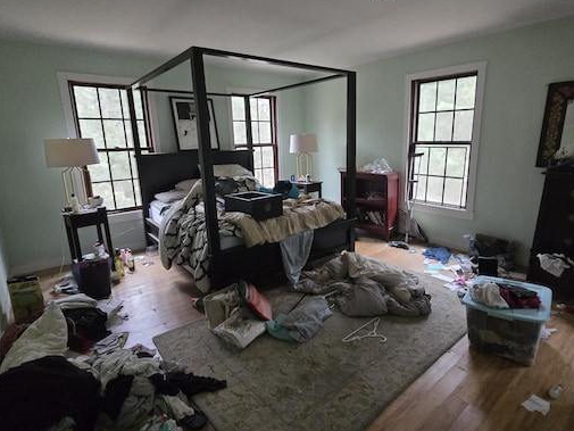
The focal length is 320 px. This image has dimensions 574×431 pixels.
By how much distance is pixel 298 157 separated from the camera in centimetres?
564

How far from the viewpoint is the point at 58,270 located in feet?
12.5

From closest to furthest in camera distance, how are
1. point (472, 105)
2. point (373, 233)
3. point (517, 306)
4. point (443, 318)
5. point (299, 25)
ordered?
1. point (517, 306)
2. point (443, 318)
3. point (299, 25)
4. point (472, 105)
5. point (373, 233)

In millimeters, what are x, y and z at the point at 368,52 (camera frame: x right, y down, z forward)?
(1052, -2073, 4014)

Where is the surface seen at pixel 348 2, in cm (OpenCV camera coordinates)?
(49, -167, 248)

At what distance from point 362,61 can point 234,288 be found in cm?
361

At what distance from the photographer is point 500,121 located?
3.32 meters

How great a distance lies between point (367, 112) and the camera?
462 cm

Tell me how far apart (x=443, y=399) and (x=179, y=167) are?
12.7 feet

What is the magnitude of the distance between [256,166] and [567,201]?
13.5 feet

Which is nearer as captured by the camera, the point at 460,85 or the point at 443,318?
the point at 443,318

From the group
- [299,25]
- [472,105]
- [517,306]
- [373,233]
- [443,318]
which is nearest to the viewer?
[517,306]

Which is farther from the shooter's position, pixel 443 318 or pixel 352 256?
pixel 352 256

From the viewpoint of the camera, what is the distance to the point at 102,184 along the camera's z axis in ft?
13.6

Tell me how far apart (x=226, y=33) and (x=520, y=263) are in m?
3.92

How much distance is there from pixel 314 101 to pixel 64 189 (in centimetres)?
379

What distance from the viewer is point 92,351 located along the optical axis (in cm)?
231

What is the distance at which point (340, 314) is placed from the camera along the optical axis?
261 centimetres

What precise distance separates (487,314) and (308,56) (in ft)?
11.8

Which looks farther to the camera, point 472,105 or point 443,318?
point 472,105

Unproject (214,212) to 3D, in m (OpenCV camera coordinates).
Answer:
(-0.56, -0.03, 2.55)

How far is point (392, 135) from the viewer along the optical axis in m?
4.38

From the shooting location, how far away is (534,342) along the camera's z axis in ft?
6.23
